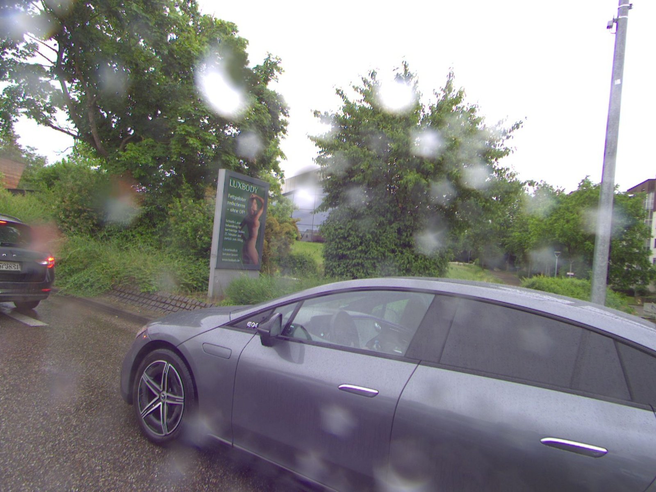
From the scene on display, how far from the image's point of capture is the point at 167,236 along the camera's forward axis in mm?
10845

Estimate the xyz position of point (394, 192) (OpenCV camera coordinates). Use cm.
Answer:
(147, -113, 902)

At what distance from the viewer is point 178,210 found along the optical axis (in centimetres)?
988

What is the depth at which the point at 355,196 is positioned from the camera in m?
7.73

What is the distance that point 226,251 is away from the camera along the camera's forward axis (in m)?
8.27

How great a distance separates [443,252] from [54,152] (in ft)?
45.9

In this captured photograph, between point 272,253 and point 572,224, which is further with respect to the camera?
point 572,224

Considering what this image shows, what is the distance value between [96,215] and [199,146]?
13.5 feet

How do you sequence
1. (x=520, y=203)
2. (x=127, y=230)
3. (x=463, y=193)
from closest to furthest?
1. (x=463, y=193)
2. (x=520, y=203)
3. (x=127, y=230)

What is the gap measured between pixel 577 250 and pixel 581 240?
6.51 meters

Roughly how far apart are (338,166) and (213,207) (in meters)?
3.44

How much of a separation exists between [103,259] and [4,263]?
385cm

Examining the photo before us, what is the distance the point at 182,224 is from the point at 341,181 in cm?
459

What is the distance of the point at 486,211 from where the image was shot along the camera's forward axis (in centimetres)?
787

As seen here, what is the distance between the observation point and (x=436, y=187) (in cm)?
648

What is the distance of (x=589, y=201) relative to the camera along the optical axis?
3796 centimetres

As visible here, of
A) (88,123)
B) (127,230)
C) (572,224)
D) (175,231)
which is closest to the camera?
(175,231)

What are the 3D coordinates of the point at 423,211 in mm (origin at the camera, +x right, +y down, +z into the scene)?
(1744, -602, 7467)

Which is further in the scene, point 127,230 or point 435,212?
point 127,230

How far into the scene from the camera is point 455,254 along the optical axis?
8047 millimetres

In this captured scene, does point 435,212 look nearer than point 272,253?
Yes

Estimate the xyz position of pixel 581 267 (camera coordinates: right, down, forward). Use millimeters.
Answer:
(24342, 2003, 39139)

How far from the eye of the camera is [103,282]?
8.64 metres
